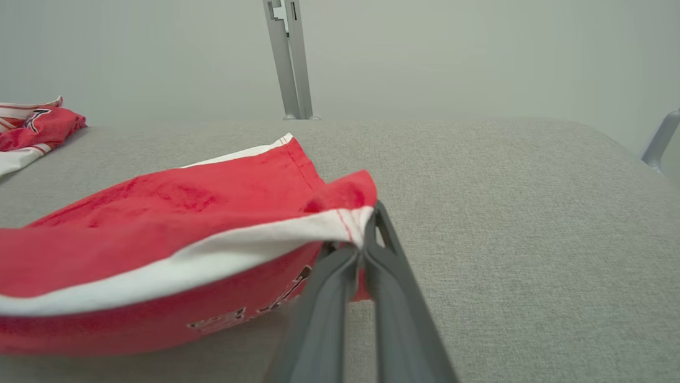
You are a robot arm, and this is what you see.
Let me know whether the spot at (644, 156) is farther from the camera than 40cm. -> Yes
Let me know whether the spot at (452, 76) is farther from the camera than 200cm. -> No
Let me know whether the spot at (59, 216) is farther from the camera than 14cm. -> Yes
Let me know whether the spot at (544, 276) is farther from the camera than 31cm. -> No
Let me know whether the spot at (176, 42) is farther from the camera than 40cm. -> Yes
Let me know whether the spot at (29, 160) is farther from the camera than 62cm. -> No
